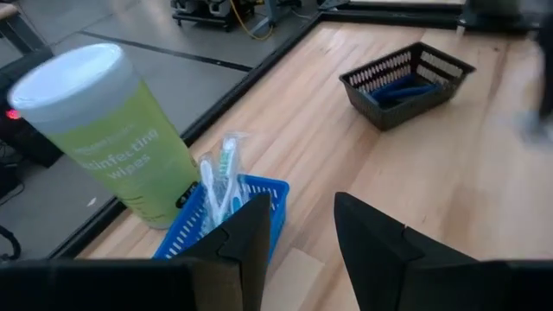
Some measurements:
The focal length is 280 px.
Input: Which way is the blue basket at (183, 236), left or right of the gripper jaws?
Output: It's left for the blue basket at (183, 236).
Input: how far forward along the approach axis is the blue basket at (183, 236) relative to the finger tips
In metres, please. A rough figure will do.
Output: 0.17m ahead.
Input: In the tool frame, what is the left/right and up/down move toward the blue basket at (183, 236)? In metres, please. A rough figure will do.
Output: Move the gripper 0.12m left and 0.13m down.
